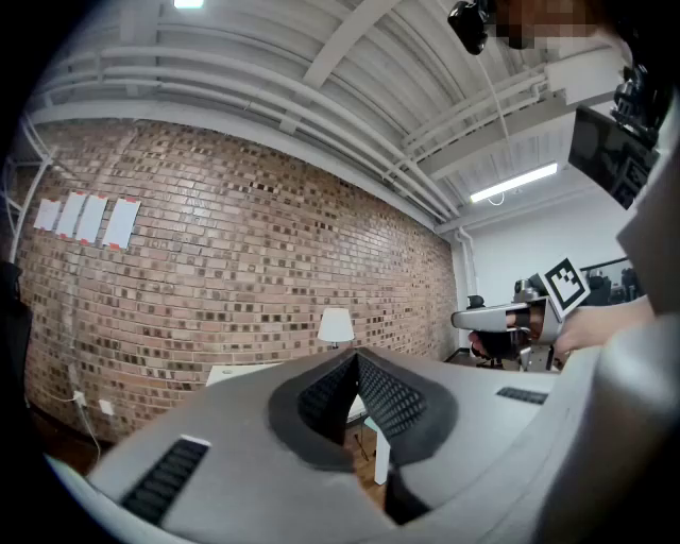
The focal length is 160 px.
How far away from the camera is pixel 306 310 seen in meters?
1.050

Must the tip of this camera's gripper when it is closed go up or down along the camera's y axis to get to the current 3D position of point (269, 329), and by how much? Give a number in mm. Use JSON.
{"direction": "down", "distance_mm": 325}

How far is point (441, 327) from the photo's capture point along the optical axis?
2.195 metres

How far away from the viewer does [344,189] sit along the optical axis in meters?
1.447

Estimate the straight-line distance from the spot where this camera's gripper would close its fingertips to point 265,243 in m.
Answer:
1.021

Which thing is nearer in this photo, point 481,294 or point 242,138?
point 242,138

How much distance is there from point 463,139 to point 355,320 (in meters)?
2.251

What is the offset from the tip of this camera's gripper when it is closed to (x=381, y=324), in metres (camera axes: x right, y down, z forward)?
(0.320, 0.480, 1.332)

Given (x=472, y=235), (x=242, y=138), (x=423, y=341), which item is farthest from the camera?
(x=472, y=235)

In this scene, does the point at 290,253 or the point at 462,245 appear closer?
the point at 290,253

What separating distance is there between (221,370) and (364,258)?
1318 mm

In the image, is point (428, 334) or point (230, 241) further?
point (428, 334)

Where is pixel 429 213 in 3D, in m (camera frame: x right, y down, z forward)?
(1.463, -0.978, 2.576)

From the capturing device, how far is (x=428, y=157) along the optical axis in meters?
1.662

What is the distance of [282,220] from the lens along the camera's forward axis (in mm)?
1045

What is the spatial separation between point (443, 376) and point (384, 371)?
0.030 metres

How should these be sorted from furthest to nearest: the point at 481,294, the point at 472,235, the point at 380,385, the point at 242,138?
the point at 472,235 > the point at 481,294 > the point at 242,138 > the point at 380,385

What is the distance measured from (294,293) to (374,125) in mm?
1709

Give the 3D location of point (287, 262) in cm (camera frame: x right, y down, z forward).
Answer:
(-39.8, -3.4, 102.7)

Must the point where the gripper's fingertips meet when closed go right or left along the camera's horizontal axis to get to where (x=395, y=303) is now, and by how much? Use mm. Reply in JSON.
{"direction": "right", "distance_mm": 499}

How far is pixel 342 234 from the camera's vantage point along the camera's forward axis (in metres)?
1.343

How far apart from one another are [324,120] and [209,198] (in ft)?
3.226

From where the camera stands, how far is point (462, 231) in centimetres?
222.4

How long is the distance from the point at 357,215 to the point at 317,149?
76.3 centimetres

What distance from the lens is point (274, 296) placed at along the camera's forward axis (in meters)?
0.940

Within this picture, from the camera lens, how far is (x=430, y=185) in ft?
5.393

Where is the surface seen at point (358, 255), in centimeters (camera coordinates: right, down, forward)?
(10.2, -11.2, 140.7)
